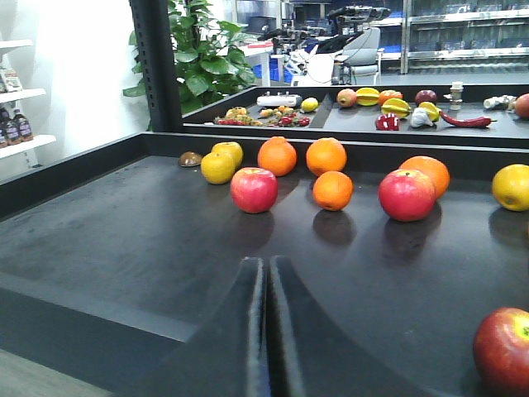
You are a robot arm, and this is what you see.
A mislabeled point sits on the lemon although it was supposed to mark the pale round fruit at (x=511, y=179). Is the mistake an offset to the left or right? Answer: Left.
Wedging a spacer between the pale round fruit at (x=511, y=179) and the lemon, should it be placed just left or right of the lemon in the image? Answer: Right.
